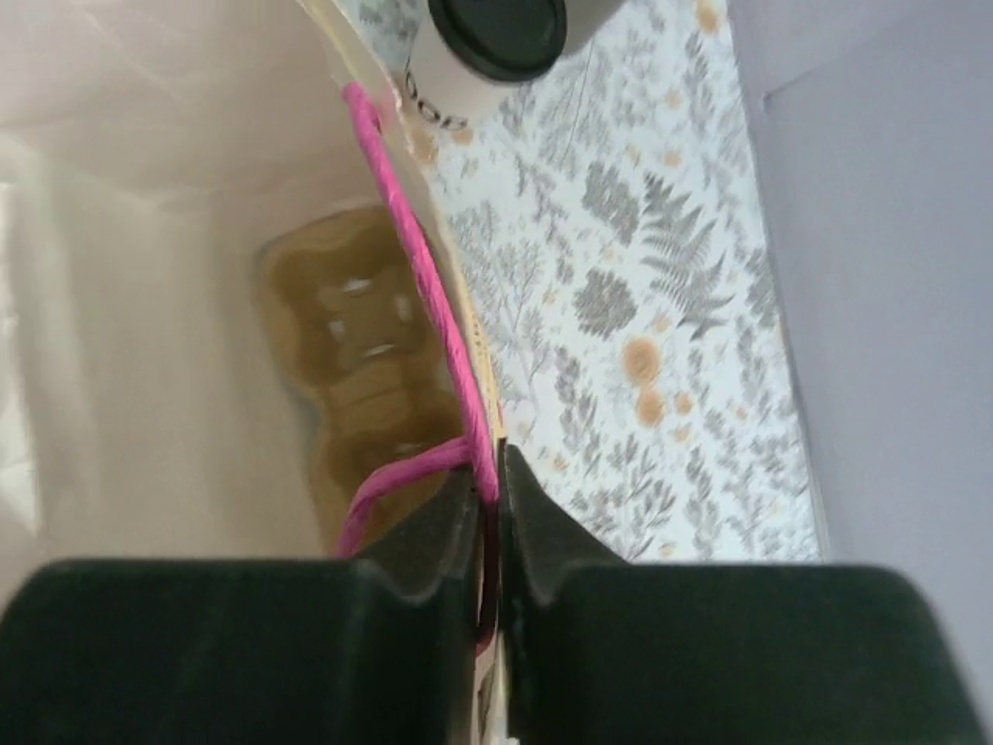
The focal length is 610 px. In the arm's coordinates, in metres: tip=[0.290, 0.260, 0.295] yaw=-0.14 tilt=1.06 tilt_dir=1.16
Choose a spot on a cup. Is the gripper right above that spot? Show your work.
Cup: at (477, 50)
Where the gripper would land: (313, 455)
Gap right in the picture ≈ 0.063 m
Gap up in the picture ≈ 0.233 m
Picture right, in the arm's axes = (cos(yaw), sin(yaw)) = (cos(-0.14), sin(-0.14)) = (0.990, -0.140)
Picture up, in the arm's axes = (-sin(yaw), cos(yaw)) = (0.140, 0.990)
Move = gap right × picture right + gap up × picture up = 0.063 × (0.990, -0.140) + 0.233 × (0.140, 0.990) = (0.095, 0.222) m
New position = tip + move = (0.290, 0.260) + (0.095, 0.222) = (0.385, 0.482) m
Distance to move = √(0.095² + 0.222²) = 0.241 m
Lined up (within 0.02 m)? 0.241 ≥ 0.02, so no
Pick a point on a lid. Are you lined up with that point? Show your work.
Lid: at (508, 39)
Where the gripper would land: (313, 455)
Gap right in the picture ≈ 0.082 m
Gap up in the picture ≈ 0.244 m
Picture right, in the arm's axes = (cos(yaw), sin(yaw)) = (cos(-0.14), sin(-0.14)) = (0.990, -0.140)
Picture up, in the arm's axes = (-sin(yaw), cos(yaw)) = (0.140, 0.990)
Move = gap right × picture right + gap up × picture up = 0.082 × (0.990, -0.140) + 0.244 × (0.140, 0.990) = (0.115, 0.230) m
New position = tip + move = (0.290, 0.260) + (0.115, 0.230) = (0.405, 0.490) m
Distance to move = √(0.115² + 0.230²) = 0.257 m
Lined up (within 0.02 m)? 0.257 ≥ 0.02, so no
